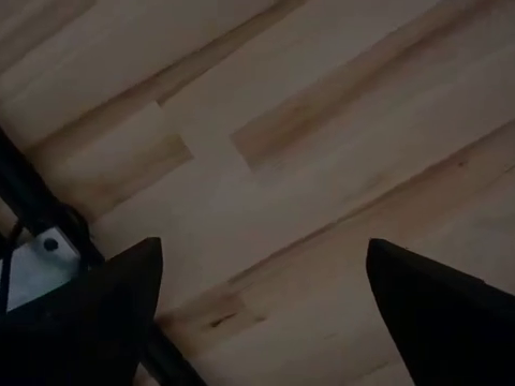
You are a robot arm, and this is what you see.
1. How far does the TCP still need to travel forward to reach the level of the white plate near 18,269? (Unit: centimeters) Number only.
11.6
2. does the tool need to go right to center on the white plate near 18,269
No
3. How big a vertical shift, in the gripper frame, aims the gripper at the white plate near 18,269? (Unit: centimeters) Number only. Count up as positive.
-7.8
